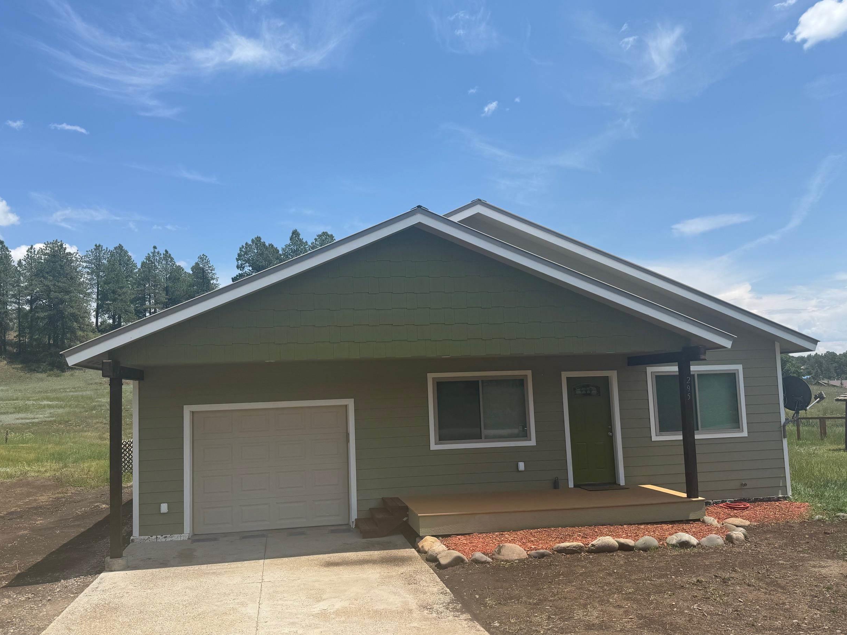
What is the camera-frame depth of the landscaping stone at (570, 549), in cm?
719.5
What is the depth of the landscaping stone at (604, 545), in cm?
723.0
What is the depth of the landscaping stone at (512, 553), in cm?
705.5
